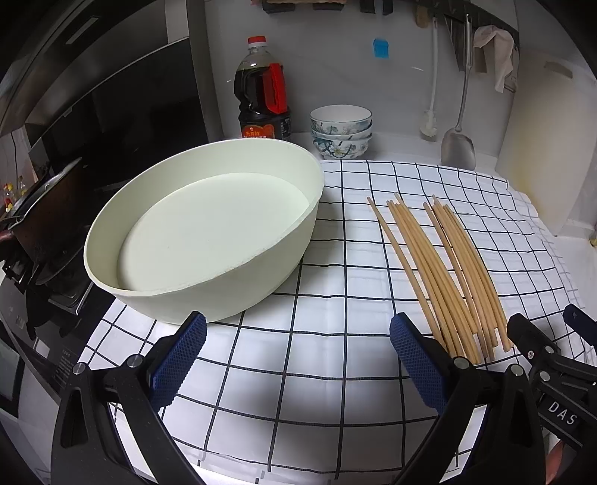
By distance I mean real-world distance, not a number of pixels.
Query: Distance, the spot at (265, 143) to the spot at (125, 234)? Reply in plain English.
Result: The estimated distance from the spot at (125, 234) to the spot at (265, 143) is 24.5 cm.
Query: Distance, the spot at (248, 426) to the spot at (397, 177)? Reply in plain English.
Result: The estimated distance from the spot at (397, 177) to the spot at (248, 426) is 39.3 cm.
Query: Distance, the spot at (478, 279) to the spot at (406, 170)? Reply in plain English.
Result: The estimated distance from the spot at (406, 170) to the spot at (478, 279) is 23.2 cm.
